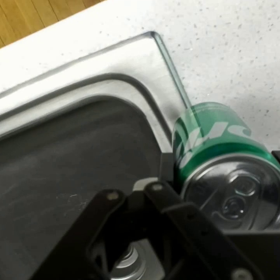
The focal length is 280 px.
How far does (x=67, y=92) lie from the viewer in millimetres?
310

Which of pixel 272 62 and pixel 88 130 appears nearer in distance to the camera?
pixel 272 62

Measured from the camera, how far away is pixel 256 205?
0.14m

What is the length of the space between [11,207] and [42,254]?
0.346 feet

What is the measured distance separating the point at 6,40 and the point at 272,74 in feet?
3.70

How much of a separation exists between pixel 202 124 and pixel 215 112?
0.02 m

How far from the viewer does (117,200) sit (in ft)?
0.38

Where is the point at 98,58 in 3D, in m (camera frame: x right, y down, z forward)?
(-0.042, -0.083, 0.293)

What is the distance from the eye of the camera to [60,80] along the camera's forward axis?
30.3 cm

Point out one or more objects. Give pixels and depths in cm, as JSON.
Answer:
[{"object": "can", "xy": [218, 126], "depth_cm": 15.7}]

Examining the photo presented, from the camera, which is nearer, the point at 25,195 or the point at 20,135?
the point at 20,135

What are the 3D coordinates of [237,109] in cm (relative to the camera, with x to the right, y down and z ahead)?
(10.5, -3.3, 29.7)

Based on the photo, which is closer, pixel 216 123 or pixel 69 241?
pixel 69 241

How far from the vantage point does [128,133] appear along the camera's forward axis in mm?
443

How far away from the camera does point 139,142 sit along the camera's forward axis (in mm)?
447

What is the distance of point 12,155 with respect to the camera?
1.543ft

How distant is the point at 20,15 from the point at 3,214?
2.897ft

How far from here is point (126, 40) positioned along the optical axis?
0.29m
